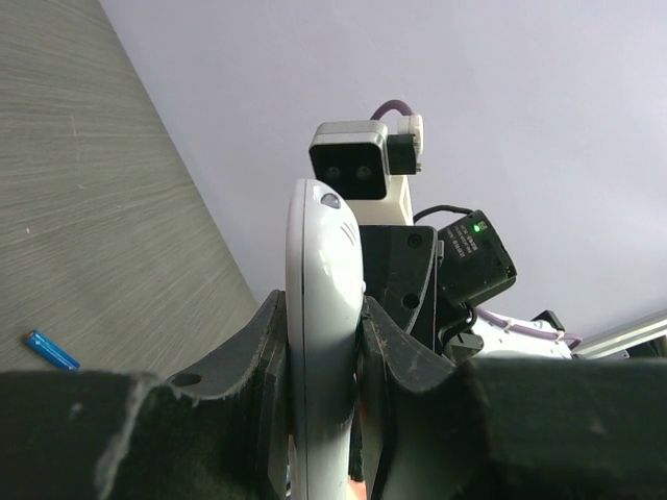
Question: The spot at pixel (146, 79) — depth in cm? No need to be exact. Number only.
Answer: 67

Question: The spot at pixel (84, 198) — depth in cm? No need to be exact. Number only.
Answer: 41

Question: The spot at pixel (48, 80) — depth in cm? No need to be exact. Number only.
Answer: 43

